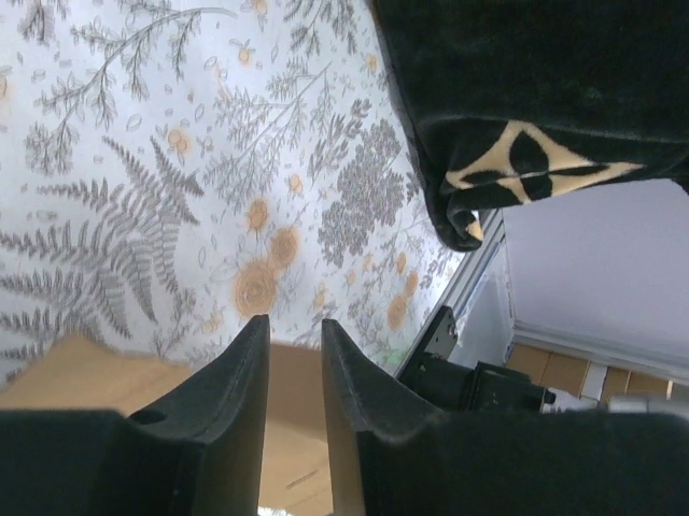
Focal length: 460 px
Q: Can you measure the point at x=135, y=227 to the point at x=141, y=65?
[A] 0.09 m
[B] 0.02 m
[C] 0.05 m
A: A
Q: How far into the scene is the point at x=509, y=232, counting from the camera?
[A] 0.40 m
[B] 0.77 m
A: B
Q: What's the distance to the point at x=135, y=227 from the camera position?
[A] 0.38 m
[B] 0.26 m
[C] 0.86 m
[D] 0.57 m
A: B
